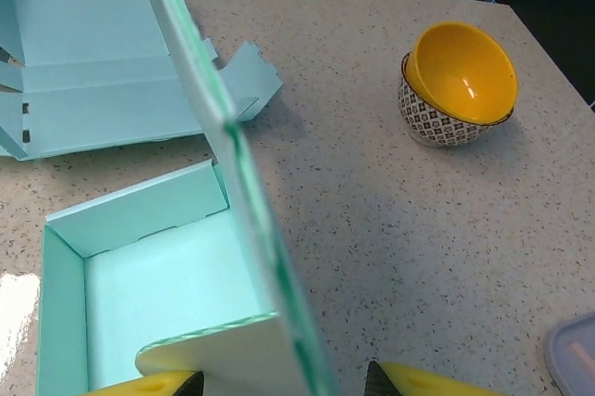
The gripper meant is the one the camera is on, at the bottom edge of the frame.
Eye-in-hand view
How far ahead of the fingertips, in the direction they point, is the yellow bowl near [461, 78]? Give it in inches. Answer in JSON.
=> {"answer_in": 14.5}
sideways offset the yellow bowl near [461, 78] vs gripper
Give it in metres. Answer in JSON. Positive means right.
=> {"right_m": 0.190}
